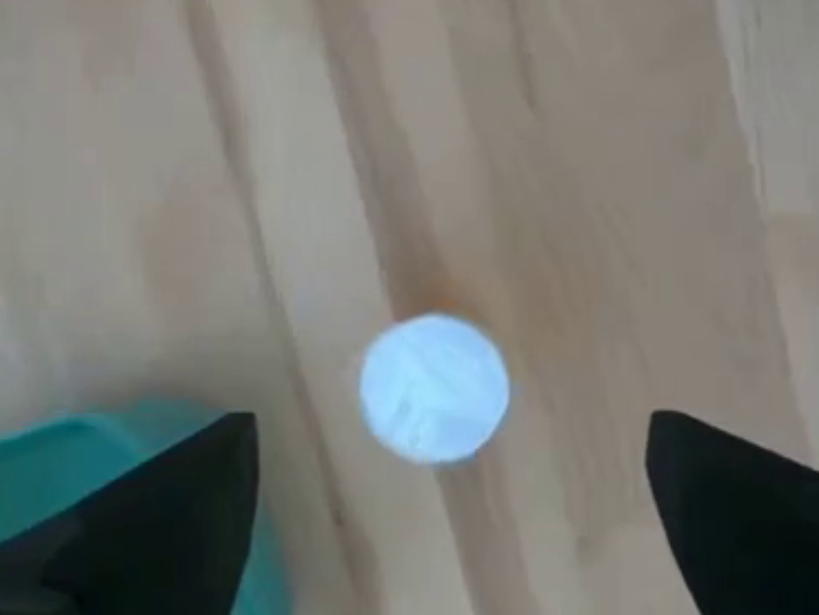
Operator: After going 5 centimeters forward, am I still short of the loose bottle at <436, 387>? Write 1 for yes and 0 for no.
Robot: 1
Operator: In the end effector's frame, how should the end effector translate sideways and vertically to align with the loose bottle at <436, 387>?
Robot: 0.3 centimeters right, 3.6 centimeters down
